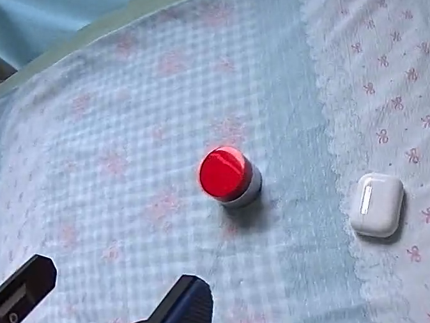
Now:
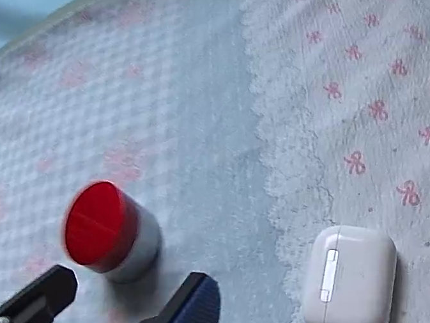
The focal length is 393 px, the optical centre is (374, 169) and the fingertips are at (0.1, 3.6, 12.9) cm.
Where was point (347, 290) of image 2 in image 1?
[376, 208]
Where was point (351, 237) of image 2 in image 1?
[379, 179]
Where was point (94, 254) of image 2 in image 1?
[223, 188]
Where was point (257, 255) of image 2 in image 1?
[324, 188]
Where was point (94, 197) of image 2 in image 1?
[220, 152]
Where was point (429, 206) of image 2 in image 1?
[424, 164]
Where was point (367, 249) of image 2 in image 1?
[388, 186]
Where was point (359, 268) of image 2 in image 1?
[382, 196]
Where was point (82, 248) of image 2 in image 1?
[213, 184]
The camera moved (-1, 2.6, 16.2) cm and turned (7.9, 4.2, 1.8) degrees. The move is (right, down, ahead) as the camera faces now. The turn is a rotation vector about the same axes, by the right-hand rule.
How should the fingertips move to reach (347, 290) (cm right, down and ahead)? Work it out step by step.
Same point in image 1: (376, 208)
Lens distortion: too large to triangulate
Depth: about 18.1 cm
Right of the camera: about -1.3 cm
Down from the camera: about 5.8 cm
Offset = (right, down, depth) - fingertips = (-1.3, 5.8, 18.1) - (0.1, 3.6, 12.9) = (-1.4, 2.2, 5.2) cm
Between the fingers? no
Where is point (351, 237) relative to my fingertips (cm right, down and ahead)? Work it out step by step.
Same point in image 1: (379, 179)
Lens distortion: small
Corrected for the turn = (379, 179) rotated by (-7.9, -4.2, -1.8) degrees = (351, 234)
Shift in y = 234 - 237 = -3 px, too small to triangulate
Depth: about 19.6 cm
Right of the camera = (x - centre x) * depth / focal length = (351 - 374) * 19.6 / 393 = -1.1 cm
Down from the camera = (y - centre y) * depth / focal length = (237 - 169) * 19.6 / 393 = 3.4 cm
Offset = (right, down, depth) - fingertips = (-1.1, 3.4, 19.6) - (0.1, 3.6, 12.9) = (-1.2, -0.2, 6.7) cm
Between the fingers? no
